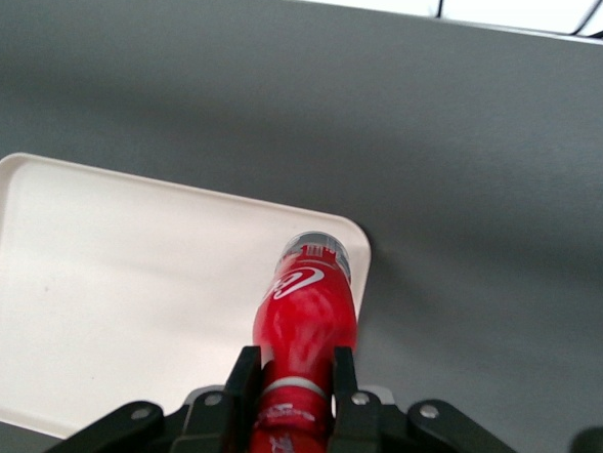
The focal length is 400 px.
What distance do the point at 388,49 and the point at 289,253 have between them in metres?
0.23

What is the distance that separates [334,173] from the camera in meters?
0.36

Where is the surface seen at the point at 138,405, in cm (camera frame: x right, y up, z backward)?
(-4.4, -4.8, -10.7)

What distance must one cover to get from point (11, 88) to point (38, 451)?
0.37m

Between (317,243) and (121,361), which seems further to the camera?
(121,361)

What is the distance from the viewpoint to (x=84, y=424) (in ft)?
1.31

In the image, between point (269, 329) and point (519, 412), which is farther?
point (519, 412)

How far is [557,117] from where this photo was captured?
1.085 ft

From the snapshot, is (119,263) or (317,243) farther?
(119,263)

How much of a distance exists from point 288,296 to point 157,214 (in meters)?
0.26

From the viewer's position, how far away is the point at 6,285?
1.347 feet

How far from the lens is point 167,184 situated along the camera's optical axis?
1.256ft

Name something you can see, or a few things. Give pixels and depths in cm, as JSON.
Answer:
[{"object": "bottle", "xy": [302, 334], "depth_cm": 15.1}, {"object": "tray", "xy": [106, 293], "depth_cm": 39.4}]

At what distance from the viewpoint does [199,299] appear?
1.247 feet

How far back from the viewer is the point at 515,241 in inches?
13.26

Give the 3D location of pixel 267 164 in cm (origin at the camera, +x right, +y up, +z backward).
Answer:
(-3.1, 5.7, -36.8)

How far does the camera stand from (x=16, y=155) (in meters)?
0.40

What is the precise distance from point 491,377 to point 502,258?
106 millimetres
